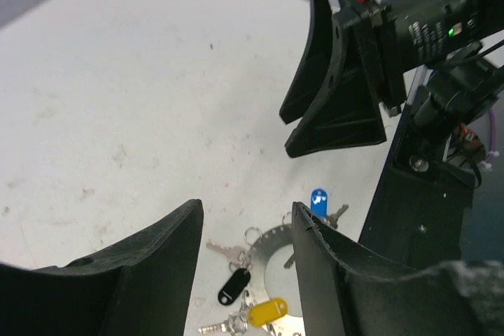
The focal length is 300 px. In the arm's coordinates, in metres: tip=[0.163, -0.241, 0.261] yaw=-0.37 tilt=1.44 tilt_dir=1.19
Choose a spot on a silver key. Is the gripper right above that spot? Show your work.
Silver key: at (234, 322)
Where the gripper would land: (233, 293)
Error right in the image ≈ 0.003 m
Error up in the image ≈ -0.030 m
Image right, in the arm's axes = (cos(yaw), sin(yaw)) = (cos(-0.37), sin(-0.37)) = (0.932, -0.362)
Image up, in the arm's axes = (-sin(yaw), cos(yaw)) = (0.362, 0.932)
Move = error right · image right + error up · image up = 0.003 · (0.932, -0.362) + (-0.030) · (0.362, 0.932) = (-0.008, -0.029) m
Goal = tip + move = (0.163, -0.241) + (-0.008, -0.029) = (0.155, -0.270) m
Length of the move = √((-0.008)² + (-0.029)²) = 0.030 m
Lined up (within 0.02 m)? 0.030 ≥ 0.02, so no
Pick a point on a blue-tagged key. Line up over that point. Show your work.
Blue-tagged key: at (318, 201)
Where the gripper would land: (233, 293)
Error right in the image ≈ 0.112 m
Error up in the image ≈ 0.125 m
Image right, in the arm's axes = (cos(yaw), sin(yaw)) = (cos(-0.37), sin(-0.37)) = (0.932, -0.362)
Image up, in the arm's axes = (-sin(yaw), cos(yaw)) = (0.362, 0.932)
Move = error right · image right + error up · image up = 0.112 · (0.932, -0.362) + 0.125 · (0.362, 0.932) = (0.150, 0.076) m
Goal = tip + move = (0.163, -0.241) + (0.150, 0.076) = (0.313, -0.165) m
Length of the move = √(0.150² + 0.076²) = 0.168 m
Already lined up (within 0.02 m)? 0.168 ≥ 0.02, so no
